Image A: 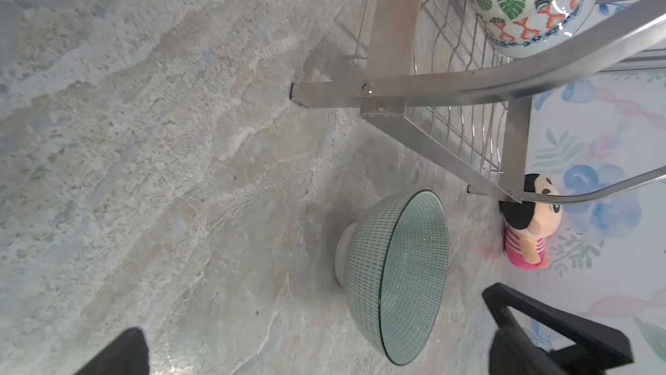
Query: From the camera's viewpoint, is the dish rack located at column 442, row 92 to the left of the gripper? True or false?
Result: false
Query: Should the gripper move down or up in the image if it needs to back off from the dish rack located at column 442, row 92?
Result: down
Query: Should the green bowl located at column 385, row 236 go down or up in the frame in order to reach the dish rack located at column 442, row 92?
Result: up
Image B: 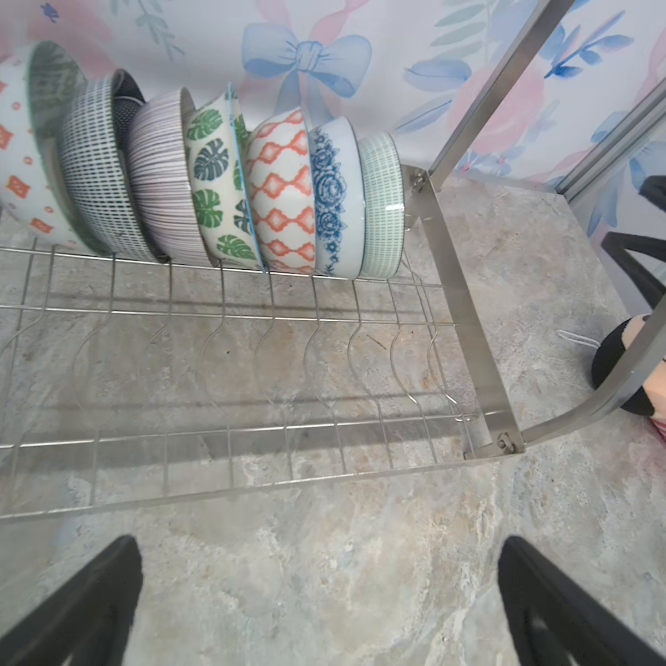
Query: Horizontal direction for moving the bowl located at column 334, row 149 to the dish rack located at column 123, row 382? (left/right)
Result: left
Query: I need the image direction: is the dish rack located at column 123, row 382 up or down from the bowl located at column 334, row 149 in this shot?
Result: down
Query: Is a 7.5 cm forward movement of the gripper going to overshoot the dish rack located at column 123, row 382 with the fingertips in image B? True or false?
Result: false
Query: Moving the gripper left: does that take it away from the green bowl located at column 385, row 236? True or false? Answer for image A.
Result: true
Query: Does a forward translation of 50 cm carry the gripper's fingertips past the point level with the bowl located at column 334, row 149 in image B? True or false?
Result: true
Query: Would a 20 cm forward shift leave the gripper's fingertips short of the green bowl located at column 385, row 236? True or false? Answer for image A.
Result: false
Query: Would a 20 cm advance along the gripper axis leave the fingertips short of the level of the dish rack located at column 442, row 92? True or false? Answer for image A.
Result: false
